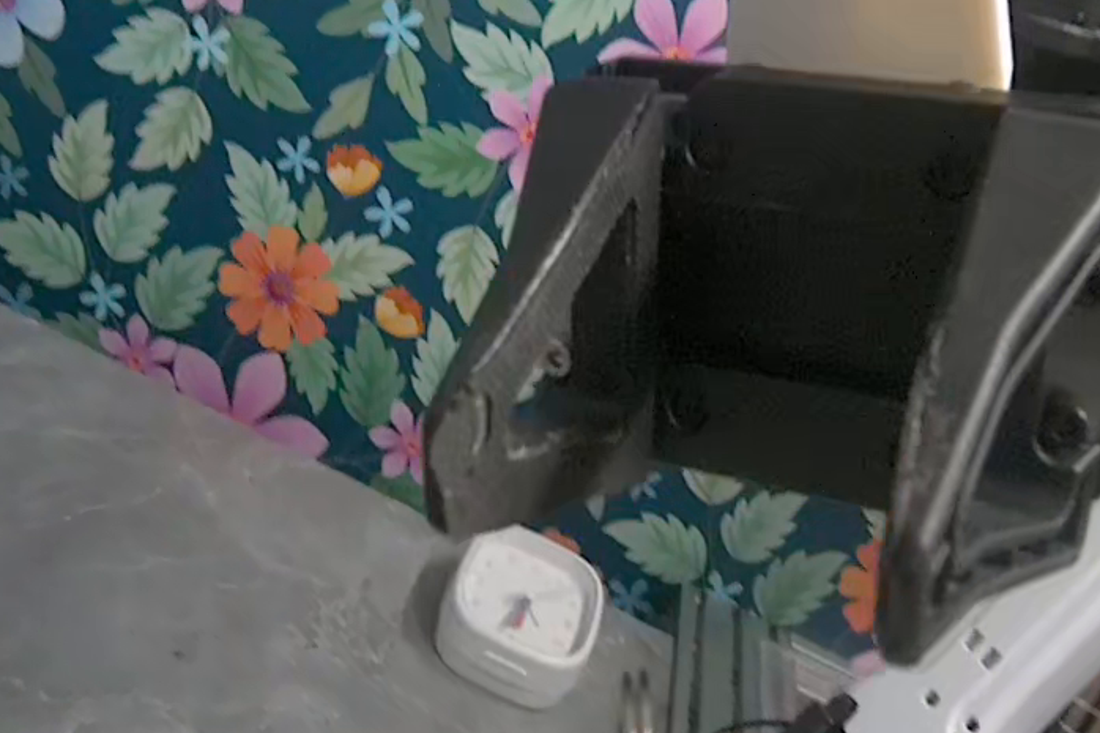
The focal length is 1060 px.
Could you tell me whether the white alarm clock at pixel [514, 621] would fit into a gap 4 cm wide? Answer yes or no. no
Range to the white alarm clock at pixel [514, 621]? 61.9 cm
